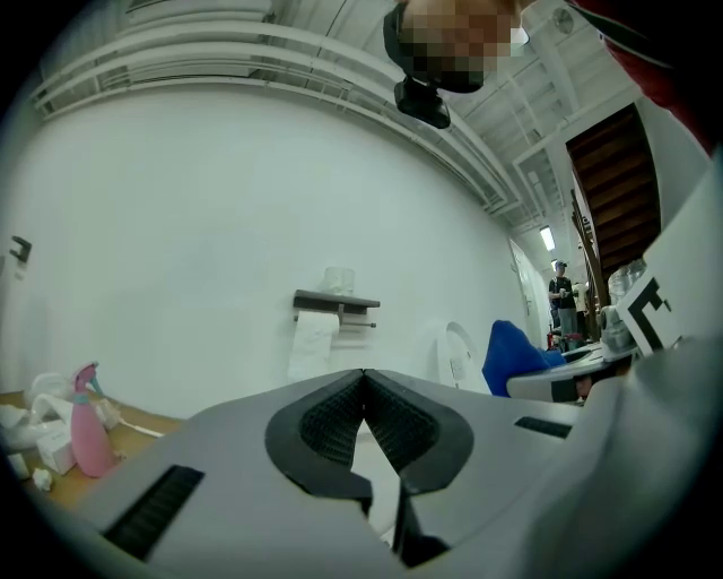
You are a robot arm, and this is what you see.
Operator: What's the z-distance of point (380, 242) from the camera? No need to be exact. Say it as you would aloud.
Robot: eight hundred sixty-four millimetres
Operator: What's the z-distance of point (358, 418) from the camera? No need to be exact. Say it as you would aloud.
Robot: ninety-seven millimetres
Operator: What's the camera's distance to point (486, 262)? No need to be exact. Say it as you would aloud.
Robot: one thousand five hundred four millimetres
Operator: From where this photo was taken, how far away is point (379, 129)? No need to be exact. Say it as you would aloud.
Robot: one thousand two hundred ninety-four millimetres
